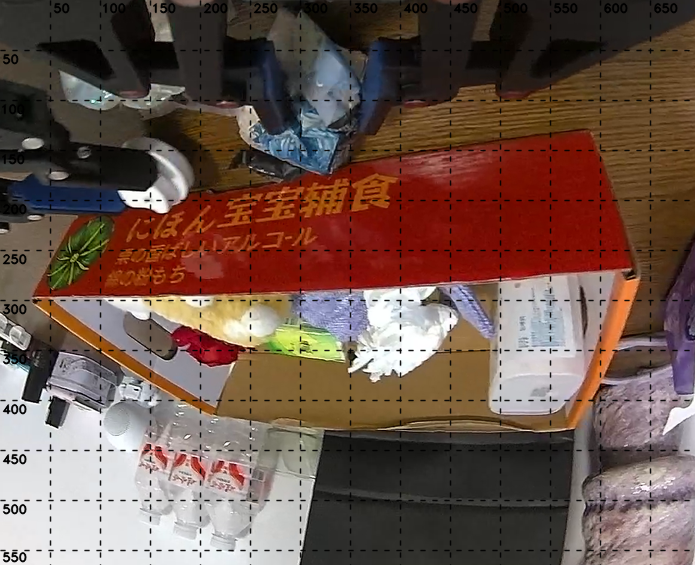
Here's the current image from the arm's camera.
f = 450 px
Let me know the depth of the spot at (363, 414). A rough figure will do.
364 millimeters

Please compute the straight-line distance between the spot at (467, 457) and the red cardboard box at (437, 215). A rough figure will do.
320 millimeters

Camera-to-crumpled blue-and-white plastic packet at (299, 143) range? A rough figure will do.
157 millimeters

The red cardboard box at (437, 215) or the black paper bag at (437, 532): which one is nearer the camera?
the red cardboard box

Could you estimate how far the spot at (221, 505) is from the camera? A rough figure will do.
499 millimeters

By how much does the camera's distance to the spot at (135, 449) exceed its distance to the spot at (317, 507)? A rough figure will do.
173 millimeters

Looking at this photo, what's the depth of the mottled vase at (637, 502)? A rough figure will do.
313 millimeters

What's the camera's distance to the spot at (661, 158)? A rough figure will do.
164 millimeters

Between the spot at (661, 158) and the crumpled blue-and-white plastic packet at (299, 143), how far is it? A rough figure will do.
164 millimeters

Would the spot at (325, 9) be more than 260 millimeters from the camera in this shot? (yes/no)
no

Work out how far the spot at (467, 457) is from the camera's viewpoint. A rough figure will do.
400 millimeters

